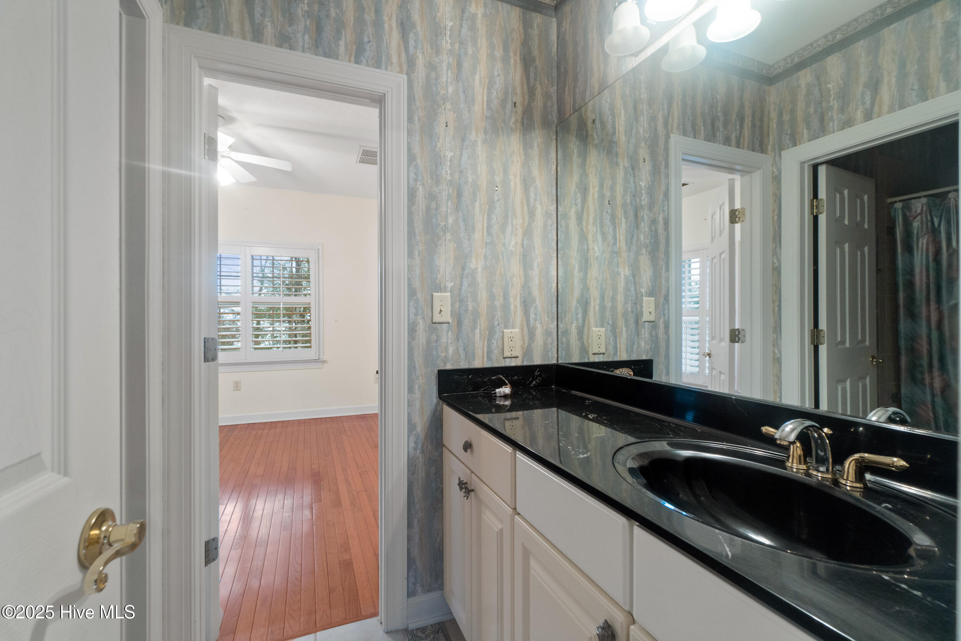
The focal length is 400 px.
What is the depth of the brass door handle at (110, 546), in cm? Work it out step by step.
Edges: (145, 521), (85, 593)
Actual size: about 10.5 cm
Apparent size = sqrt((145 - 85)^2 + (593 - 521)^2) = 94 px
Distance from the camera = focal length * actual size / apparent size = 400 * 10.5 / 94 = 44.7 cm
